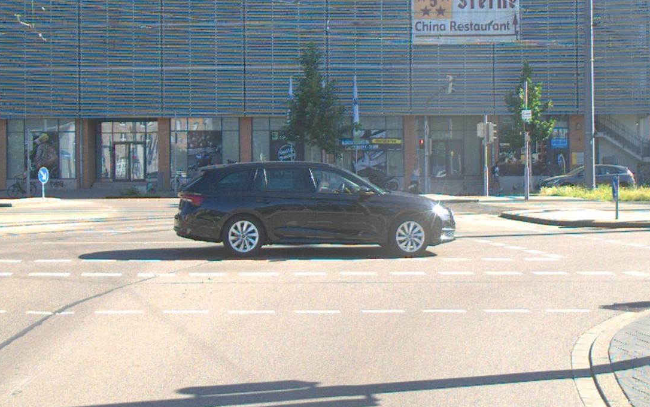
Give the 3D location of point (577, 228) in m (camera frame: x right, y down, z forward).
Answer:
(5.69, 0.53, 21.95)

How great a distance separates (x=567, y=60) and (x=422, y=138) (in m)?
13.9

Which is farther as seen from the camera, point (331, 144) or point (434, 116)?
point (434, 116)

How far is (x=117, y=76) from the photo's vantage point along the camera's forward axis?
62141 mm

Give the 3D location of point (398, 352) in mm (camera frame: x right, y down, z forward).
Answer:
(611, 1184, 8174)

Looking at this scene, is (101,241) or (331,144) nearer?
(101,241)

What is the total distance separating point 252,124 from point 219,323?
54.1m

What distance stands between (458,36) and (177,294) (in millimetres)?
53239

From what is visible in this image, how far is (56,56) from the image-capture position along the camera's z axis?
204 feet

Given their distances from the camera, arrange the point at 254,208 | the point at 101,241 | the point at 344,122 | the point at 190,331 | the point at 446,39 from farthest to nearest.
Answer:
the point at 446,39, the point at 344,122, the point at 101,241, the point at 254,208, the point at 190,331

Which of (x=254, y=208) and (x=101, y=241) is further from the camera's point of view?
(x=101, y=241)

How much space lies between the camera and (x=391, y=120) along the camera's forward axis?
63.1m

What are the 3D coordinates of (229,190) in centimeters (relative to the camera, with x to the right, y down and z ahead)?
(-151, -20, 1525)

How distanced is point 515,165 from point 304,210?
49.7 meters

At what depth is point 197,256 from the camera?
15258 mm

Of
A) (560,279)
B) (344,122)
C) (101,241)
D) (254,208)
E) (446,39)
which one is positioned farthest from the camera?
(446,39)

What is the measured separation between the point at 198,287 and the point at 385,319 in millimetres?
2947

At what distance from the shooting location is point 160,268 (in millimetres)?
13628

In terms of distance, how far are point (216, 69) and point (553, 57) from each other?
2185cm

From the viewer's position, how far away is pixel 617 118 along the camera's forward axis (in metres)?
64.7

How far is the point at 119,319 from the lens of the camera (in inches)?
375

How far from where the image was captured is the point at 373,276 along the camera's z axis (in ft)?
42.7

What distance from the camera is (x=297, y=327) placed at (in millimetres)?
9200
